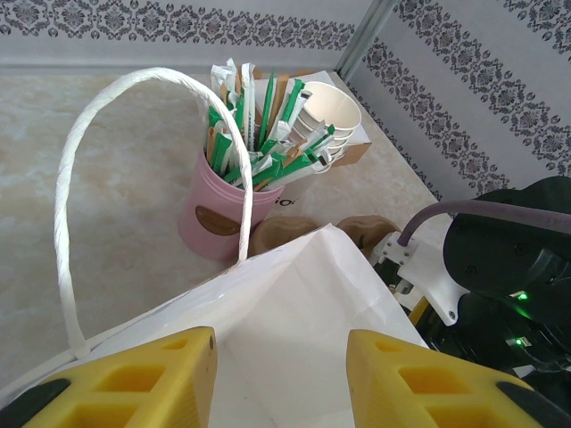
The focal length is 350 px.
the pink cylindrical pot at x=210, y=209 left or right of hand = Left.
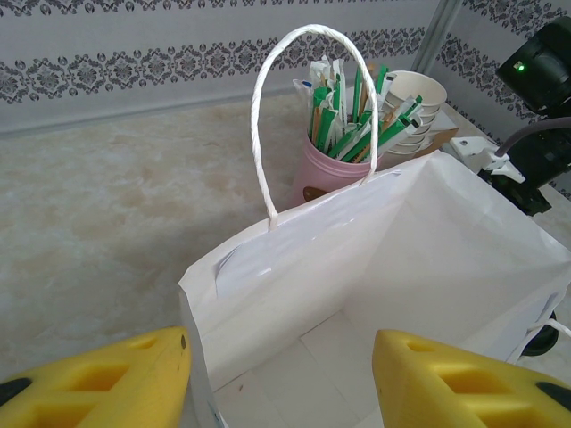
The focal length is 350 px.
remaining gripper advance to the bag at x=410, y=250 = 20 cm.
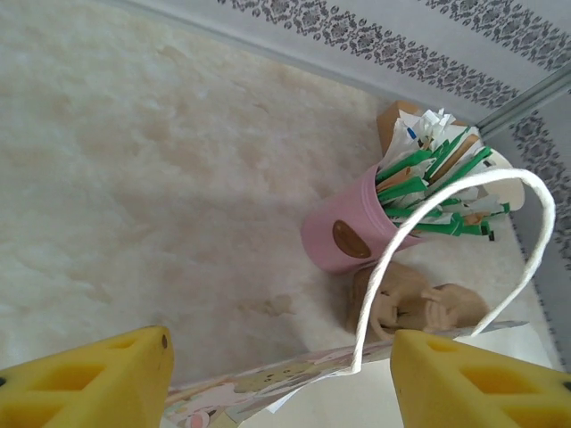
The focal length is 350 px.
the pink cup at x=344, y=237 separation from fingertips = 34 cm.
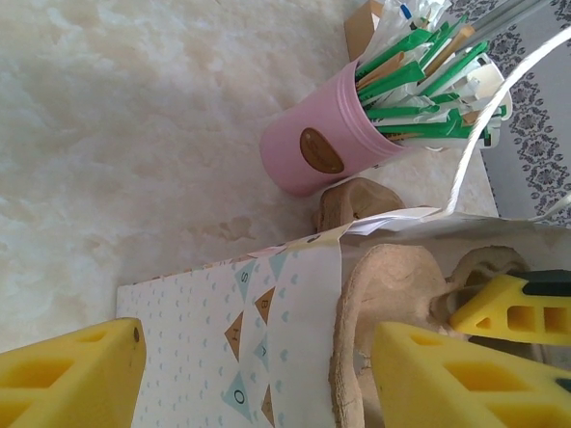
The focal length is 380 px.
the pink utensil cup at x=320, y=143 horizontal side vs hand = Right.
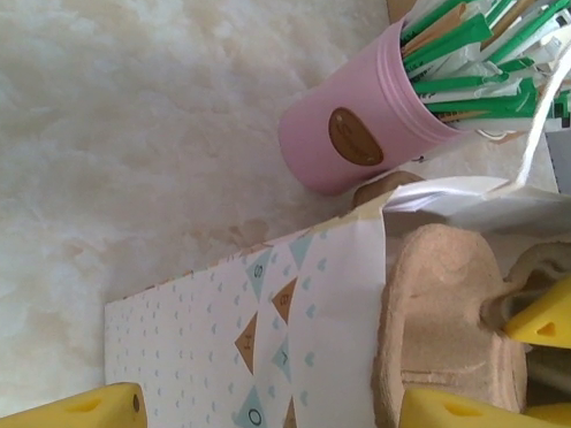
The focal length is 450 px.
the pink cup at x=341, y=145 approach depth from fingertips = 31 cm.
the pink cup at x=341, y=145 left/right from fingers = Right: 6 cm.
